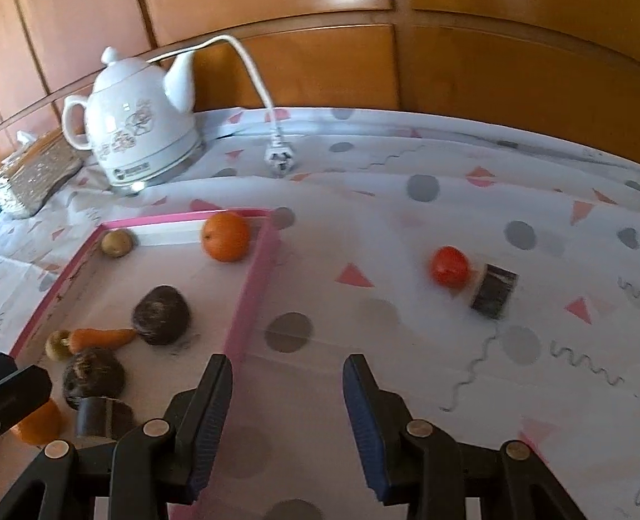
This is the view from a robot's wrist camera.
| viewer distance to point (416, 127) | 40.0 centimetres |
